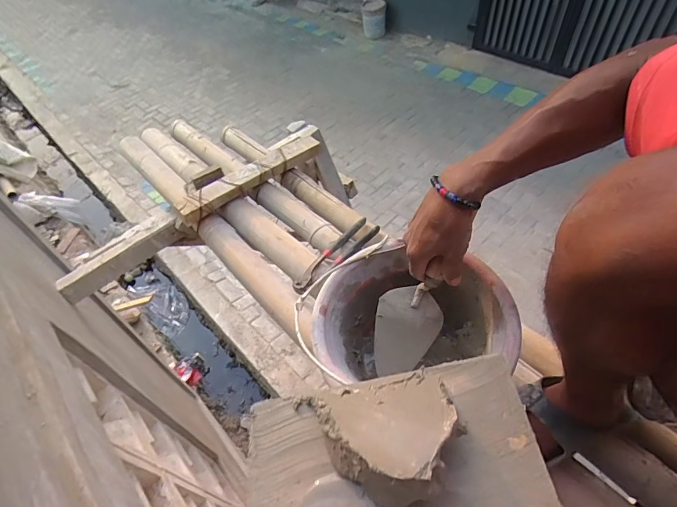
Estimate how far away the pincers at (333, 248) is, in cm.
77.7
